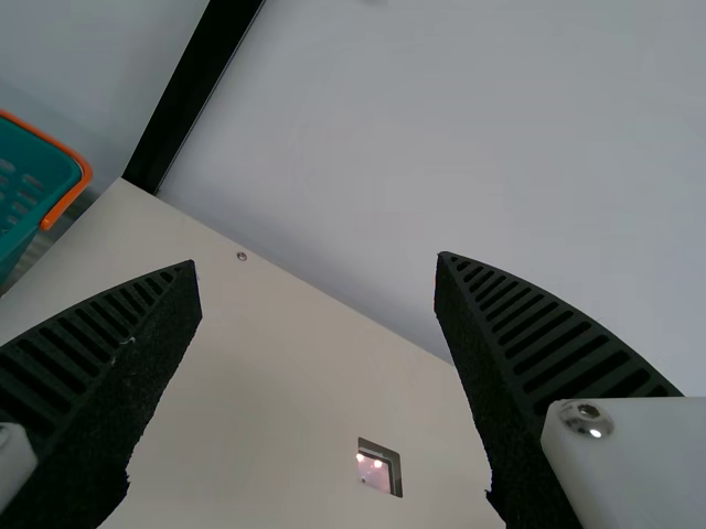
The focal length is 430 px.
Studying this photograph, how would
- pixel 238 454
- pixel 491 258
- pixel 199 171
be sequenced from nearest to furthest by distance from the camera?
1. pixel 238 454
2. pixel 199 171
3. pixel 491 258

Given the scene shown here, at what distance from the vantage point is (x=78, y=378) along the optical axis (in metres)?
0.080

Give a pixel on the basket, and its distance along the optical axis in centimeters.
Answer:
(71, 195), 35.7 centimeters

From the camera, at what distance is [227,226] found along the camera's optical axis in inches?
23.19

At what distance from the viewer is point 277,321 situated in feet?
1.679

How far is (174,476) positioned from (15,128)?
0.343 m

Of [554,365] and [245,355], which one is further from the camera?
[245,355]

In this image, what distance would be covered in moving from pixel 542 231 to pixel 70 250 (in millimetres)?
571

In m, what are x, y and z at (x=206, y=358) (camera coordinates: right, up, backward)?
(-0.143, -0.099, -0.419)

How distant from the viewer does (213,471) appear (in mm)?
356

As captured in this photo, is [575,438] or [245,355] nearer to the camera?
[575,438]

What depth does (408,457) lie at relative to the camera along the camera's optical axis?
50.5cm

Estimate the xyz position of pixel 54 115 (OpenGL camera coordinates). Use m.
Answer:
(-0.348, 0.166, -0.497)

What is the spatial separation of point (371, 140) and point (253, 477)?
1.270 ft

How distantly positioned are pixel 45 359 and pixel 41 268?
35.8 centimetres

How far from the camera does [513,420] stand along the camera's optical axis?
0.256 ft

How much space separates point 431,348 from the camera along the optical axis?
2.419 feet

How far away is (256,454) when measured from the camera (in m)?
0.389
